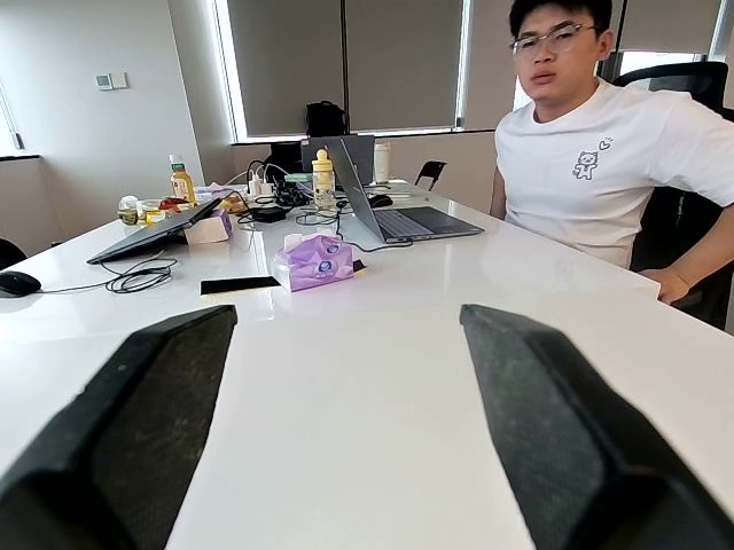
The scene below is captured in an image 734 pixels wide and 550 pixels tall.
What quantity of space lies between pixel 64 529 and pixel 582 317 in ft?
1.700

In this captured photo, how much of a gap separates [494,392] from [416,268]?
56.0cm

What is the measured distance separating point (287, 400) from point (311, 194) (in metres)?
1.074

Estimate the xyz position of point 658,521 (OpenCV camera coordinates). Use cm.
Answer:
(4.1, 3.1, 4.6)

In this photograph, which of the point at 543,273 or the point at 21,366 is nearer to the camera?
the point at 21,366

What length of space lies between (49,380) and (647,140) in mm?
1001

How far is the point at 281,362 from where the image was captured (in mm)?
386

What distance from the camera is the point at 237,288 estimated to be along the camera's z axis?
0.585m

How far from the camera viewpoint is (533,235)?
806 mm

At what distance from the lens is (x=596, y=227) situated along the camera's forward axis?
2.584 ft

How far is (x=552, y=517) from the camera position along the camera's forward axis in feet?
0.200

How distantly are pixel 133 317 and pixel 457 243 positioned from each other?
622 mm

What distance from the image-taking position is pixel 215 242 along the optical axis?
0.856 m

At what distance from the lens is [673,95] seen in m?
0.635

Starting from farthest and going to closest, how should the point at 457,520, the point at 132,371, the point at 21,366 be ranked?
the point at 21,366
the point at 457,520
the point at 132,371

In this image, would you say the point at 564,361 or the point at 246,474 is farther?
the point at 246,474

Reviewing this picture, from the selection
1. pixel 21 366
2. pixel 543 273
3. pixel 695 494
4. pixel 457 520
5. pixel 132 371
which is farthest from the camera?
pixel 543 273

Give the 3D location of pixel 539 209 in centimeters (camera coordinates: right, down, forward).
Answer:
(44.5, -21.1, 85.3)

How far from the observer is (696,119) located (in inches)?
23.85

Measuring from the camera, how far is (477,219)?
3.102 feet

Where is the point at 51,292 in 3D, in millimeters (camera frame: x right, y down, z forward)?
(-531, -4, 603)

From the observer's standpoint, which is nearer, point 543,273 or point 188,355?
point 188,355

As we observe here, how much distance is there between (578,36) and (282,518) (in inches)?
35.83
